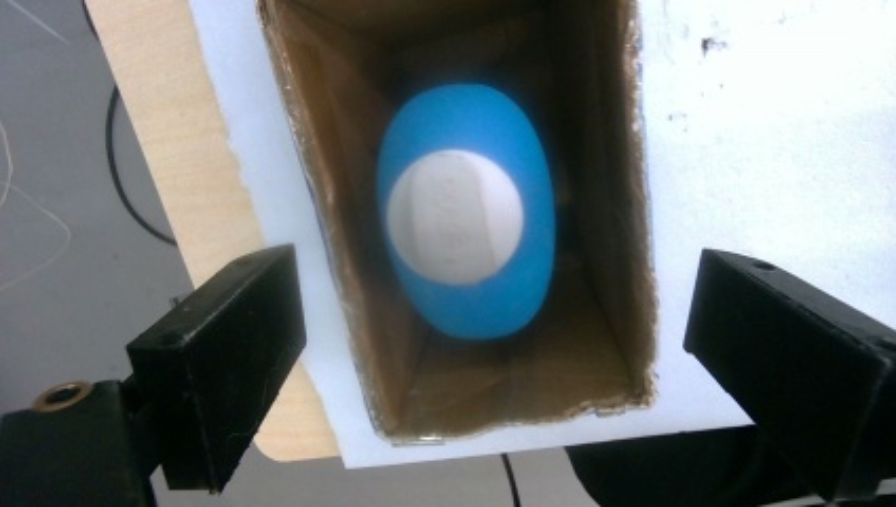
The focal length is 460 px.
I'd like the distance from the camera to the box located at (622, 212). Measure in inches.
5.5 inches
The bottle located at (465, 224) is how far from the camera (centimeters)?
10.4 centimeters
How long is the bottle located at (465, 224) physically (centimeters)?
7.8 centimeters
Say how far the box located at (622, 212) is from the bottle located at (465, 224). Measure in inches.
2.4 inches
